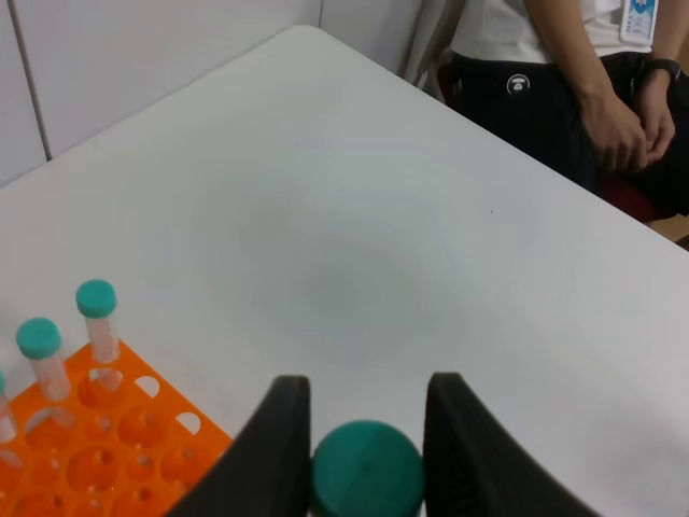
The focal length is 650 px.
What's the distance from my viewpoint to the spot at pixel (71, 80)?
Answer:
Estimated at 51.4cm.
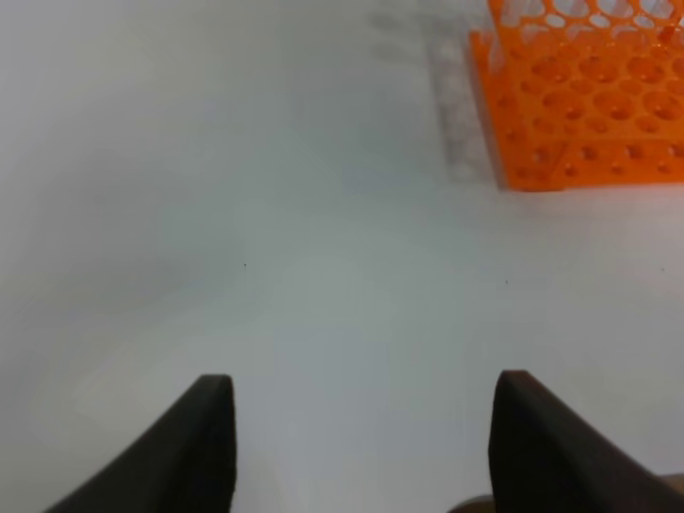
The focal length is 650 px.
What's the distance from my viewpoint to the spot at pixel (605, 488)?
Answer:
Estimated at 10.5cm.
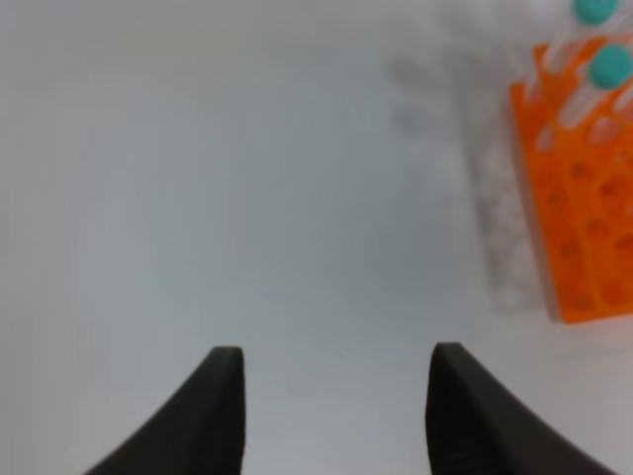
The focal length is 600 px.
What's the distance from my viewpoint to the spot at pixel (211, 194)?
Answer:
Estimated at 39.8cm.
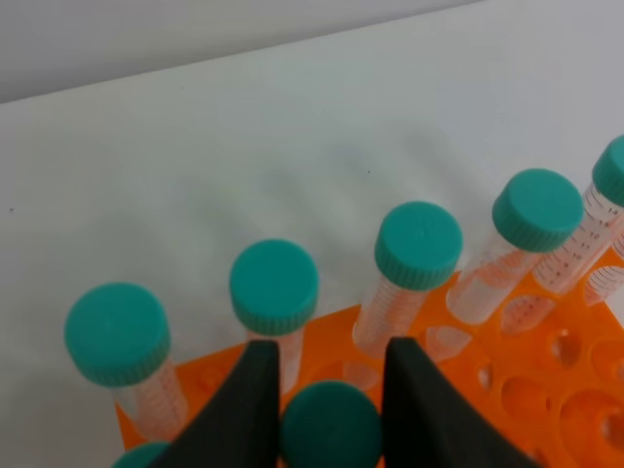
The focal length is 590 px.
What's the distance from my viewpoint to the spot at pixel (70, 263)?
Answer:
Estimated at 24.6cm.
